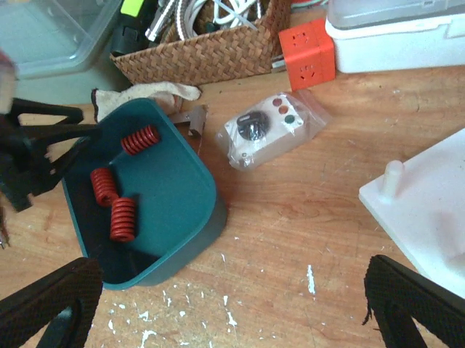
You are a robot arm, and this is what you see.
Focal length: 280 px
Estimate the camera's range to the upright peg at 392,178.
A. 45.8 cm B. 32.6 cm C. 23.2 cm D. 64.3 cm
C
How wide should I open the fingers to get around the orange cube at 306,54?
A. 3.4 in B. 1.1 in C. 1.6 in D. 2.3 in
D
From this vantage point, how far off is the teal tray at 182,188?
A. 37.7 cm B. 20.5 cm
A
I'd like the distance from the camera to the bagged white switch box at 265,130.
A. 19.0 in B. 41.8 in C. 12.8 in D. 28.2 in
C
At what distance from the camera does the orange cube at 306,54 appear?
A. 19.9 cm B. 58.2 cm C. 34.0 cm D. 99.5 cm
C
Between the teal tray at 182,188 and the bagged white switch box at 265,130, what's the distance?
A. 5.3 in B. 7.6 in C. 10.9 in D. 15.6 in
A
